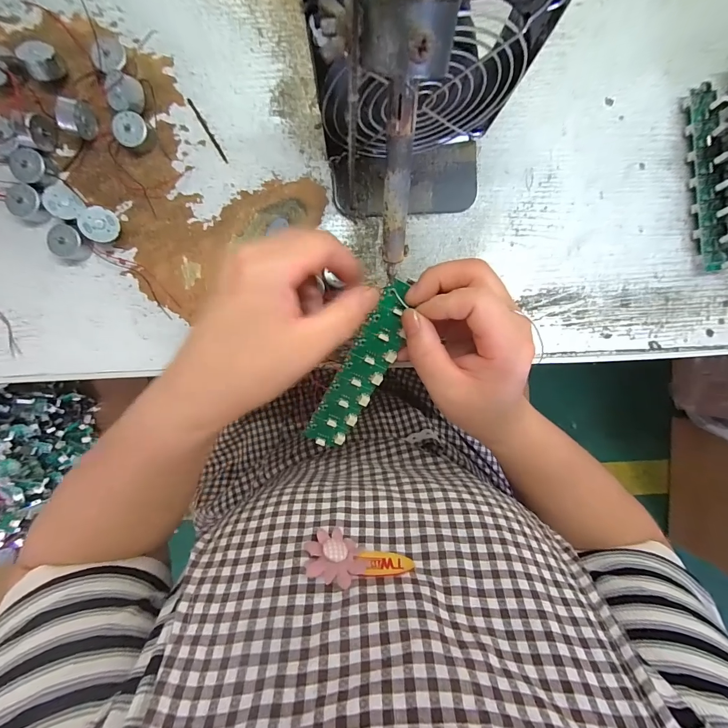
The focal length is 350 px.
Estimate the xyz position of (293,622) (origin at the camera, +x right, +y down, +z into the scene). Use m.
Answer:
(-0.037, 0.135, 0.182)

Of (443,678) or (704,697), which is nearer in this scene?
(443,678)

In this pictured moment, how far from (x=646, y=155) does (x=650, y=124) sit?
2.2 centimetres

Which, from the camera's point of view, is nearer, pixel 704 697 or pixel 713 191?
pixel 704 697

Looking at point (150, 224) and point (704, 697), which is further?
point (150, 224)

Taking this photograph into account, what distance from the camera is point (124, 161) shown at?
0.264m

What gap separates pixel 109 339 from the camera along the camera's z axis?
0.901 feet

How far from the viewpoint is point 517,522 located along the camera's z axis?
0.794 feet

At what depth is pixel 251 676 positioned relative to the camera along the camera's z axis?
16.3cm

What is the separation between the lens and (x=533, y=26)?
175 millimetres

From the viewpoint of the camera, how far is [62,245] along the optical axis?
0.255 metres

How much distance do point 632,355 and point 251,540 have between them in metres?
0.322

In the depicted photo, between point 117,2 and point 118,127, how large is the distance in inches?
3.76

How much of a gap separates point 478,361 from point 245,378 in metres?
0.129

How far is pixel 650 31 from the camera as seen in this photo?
265mm

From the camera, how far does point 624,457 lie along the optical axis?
102.3cm

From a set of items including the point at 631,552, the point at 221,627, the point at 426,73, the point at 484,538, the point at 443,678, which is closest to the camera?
the point at 426,73

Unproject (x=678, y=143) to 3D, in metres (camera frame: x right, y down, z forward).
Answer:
(0.245, -0.172, 0.272)

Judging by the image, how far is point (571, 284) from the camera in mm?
280

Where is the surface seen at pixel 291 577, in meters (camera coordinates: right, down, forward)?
(-0.041, 0.121, 0.198)

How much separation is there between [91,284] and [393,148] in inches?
10.03

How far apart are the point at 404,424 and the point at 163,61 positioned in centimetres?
39.1

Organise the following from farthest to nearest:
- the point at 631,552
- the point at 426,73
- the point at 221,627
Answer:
the point at 631,552, the point at 221,627, the point at 426,73
